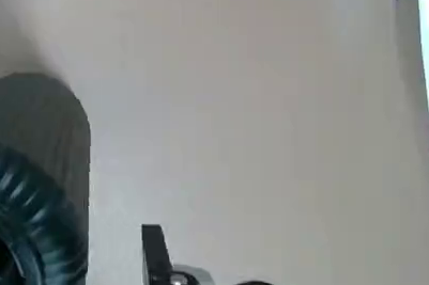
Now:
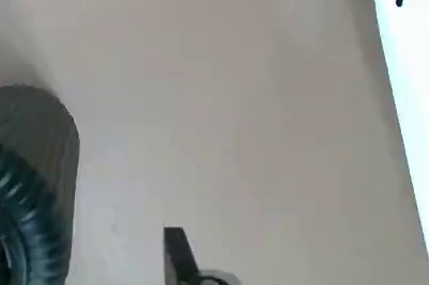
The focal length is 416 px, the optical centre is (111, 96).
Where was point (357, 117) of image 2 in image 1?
[391, 131]
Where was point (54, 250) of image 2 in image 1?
moved
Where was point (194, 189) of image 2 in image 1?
[223, 195]
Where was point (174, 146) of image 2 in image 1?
[207, 151]
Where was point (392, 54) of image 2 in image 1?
out of view
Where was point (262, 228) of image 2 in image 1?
[287, 238]
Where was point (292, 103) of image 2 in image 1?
[327, 113]
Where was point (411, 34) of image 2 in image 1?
out of view
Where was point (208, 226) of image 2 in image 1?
[233, 233]
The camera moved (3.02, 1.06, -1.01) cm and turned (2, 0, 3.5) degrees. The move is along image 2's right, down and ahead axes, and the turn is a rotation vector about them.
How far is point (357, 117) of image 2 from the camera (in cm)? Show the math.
Match in image 1: (391, 131)
Lens distortion: small
Corrected for the turn = (391, 131) rotated by (-2, 0, -3.5) degrees = (394, 128)
Shift in x = 394 − 357 = 37 px
Pixels from centre = 394 − 111 = 283 px
Depth = (focal length × move right − pixels from centre × move ahead) / shift = (416 × 3.02 − 283 × (-1.01)) / 37 = (1256.32 − (-285.83)) / 37 = 1542.15 / 37 = 41.7 cm
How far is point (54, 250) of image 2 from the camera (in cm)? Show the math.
Match in image 1: it moved, so can't triangulate
Estimated depth ≈ 14.7 cm
